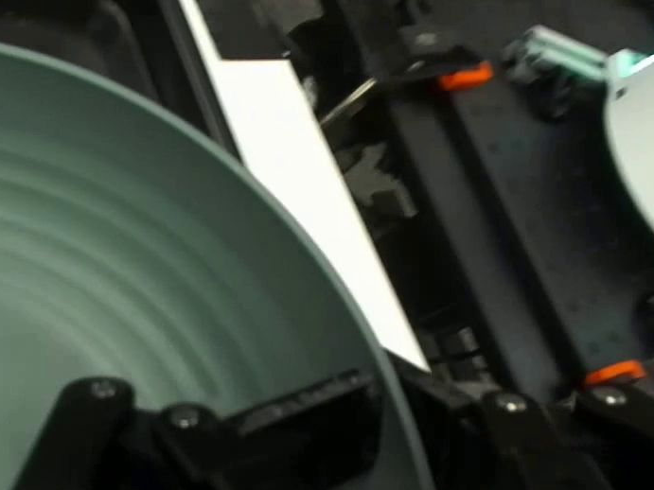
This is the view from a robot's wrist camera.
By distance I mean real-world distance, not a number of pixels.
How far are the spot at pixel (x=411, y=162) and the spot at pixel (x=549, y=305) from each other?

roughly 10.8cm

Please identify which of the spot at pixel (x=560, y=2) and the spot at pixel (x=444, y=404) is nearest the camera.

The closer one is the spot at pixel (x=444, y=404).

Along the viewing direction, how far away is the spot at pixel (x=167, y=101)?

Approximately 30.9cm.

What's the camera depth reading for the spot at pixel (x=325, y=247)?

The depth is 34.5cm.

